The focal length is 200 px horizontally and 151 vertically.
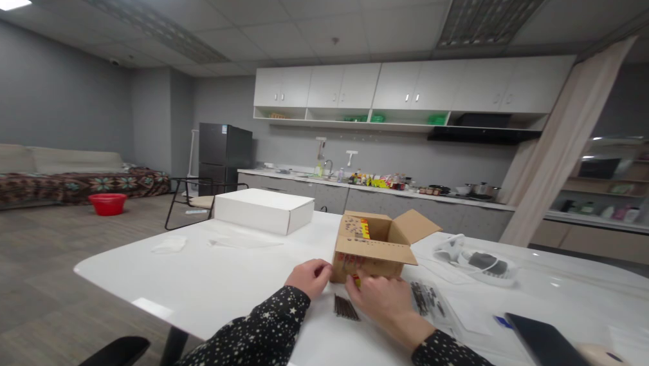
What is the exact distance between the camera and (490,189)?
94.32 inches

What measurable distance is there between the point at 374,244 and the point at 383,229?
241 mm

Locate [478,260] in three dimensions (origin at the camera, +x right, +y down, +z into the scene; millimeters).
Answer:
(441, 296, 558)

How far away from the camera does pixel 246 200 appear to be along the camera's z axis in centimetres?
77.2

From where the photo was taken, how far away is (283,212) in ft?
2.283

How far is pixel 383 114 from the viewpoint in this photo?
2551 millimetres

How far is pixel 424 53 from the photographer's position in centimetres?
210.7

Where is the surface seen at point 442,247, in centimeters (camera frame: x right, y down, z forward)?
(41.2, 29.9, 68.5)

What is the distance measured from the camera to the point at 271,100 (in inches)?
112.81

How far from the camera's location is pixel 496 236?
83.45 inches

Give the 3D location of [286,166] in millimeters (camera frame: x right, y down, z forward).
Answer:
(-605, -337, 3238)

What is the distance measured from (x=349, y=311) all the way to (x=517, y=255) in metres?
0.749

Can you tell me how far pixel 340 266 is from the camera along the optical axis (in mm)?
431

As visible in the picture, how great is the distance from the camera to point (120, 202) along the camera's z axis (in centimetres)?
258.1
